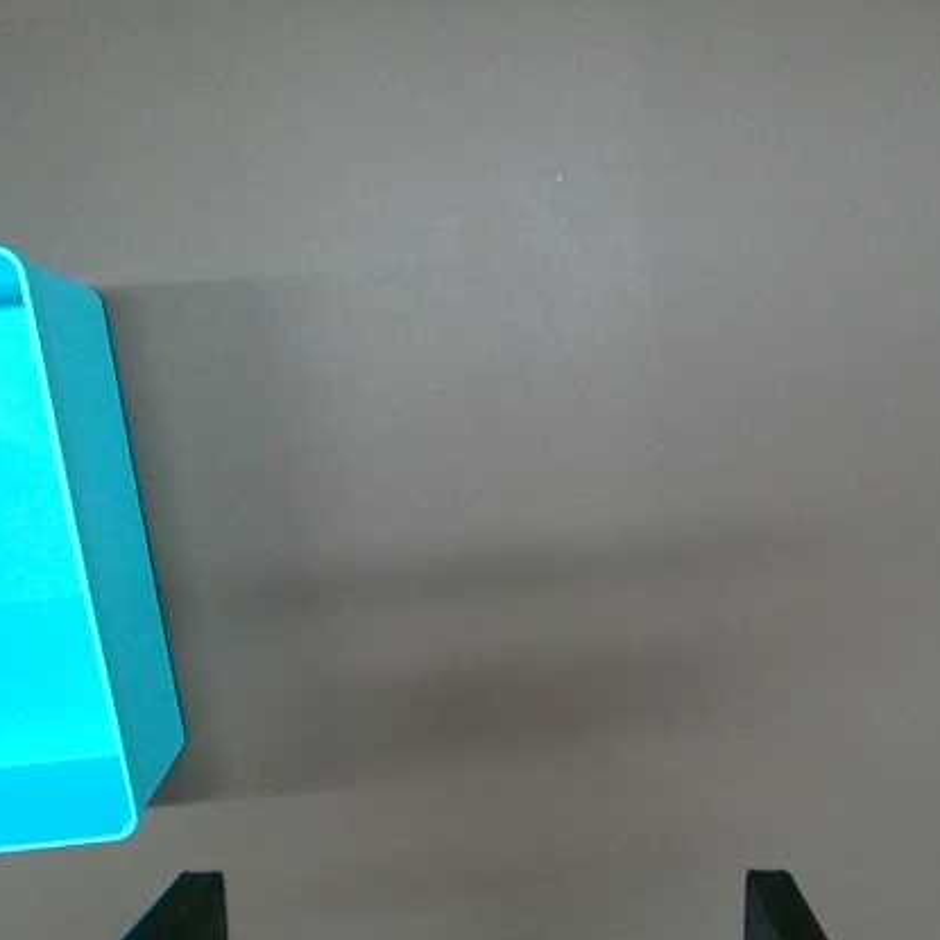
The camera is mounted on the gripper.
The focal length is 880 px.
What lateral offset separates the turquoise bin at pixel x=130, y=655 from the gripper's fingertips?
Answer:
Estimate: 231 millimetres to the left.
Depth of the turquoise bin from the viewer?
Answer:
Around 508 millimetres.
